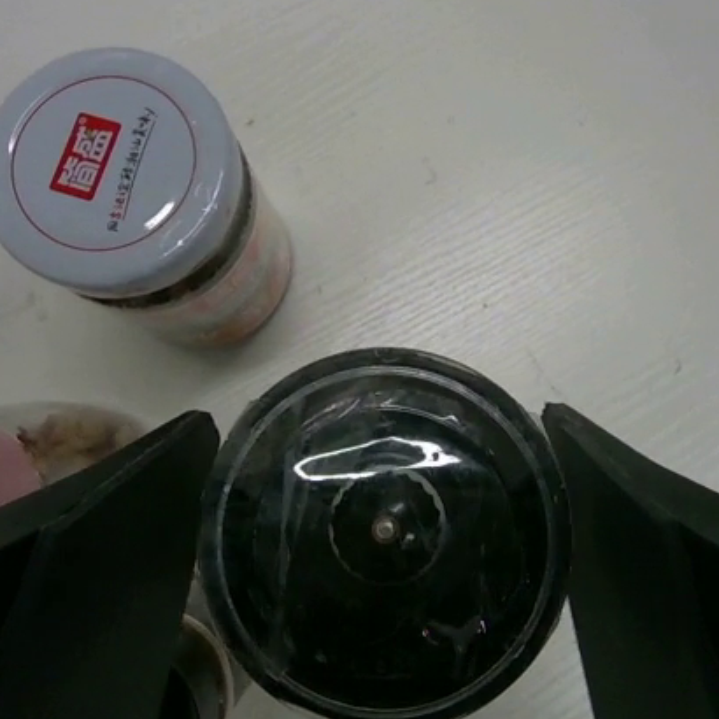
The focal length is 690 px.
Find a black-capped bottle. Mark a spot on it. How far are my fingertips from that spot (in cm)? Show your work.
Where the fingertips would meet: pixel (376, 423), depth ≈ 14.9 cm
Black-capped bottle: pixel (383, 556), depth ≈ 11.3 cm
Forward = object depth - fingertip depth = 11.3 - 14.9 = -3.6 cm
Right of the fingertips ≈ 0.2 cm
Down from the fingertips ≈ 1.7 cm
Total distance = sqrt(forward^2 + right^2 + down^2) = sqrt((-3.6)^2 + 0.2^2 + 1.7^2) = 4.0 cm
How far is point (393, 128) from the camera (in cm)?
26.8
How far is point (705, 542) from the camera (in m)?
0.074
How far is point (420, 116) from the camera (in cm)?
26.8
